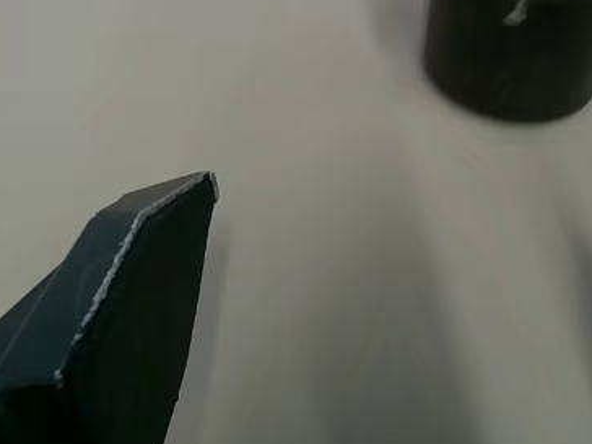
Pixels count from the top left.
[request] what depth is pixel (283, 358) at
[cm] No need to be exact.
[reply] Its depth is about 11 centimetres.
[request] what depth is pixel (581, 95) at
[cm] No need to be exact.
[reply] Estimated at 15 centimetres.
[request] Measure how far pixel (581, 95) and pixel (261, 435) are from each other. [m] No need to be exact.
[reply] About 0.11 metres.
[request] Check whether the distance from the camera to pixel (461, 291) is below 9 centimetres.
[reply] nope
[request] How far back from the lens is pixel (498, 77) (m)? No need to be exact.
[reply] Around 0.14 metres.
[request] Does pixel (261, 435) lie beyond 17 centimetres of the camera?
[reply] nope
